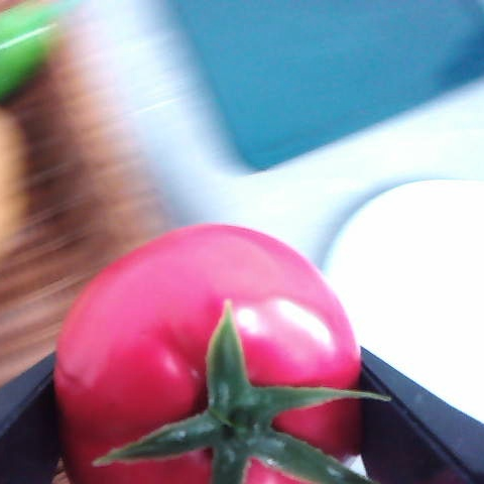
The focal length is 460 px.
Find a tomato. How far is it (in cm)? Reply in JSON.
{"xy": [139, 327], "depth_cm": 9.4}
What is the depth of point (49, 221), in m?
0.274
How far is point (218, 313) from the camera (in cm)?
9.3
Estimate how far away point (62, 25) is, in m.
0.243
